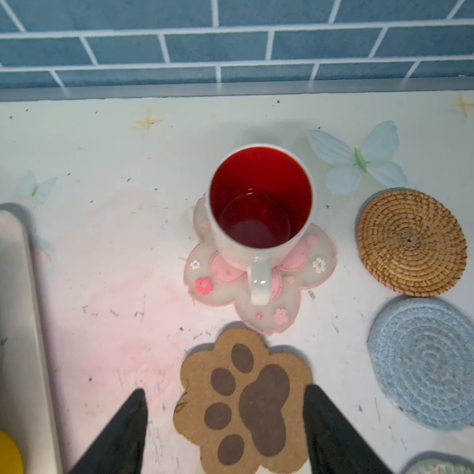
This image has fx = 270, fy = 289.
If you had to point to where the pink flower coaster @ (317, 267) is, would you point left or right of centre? Right
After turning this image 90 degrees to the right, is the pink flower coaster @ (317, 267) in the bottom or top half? Bottom
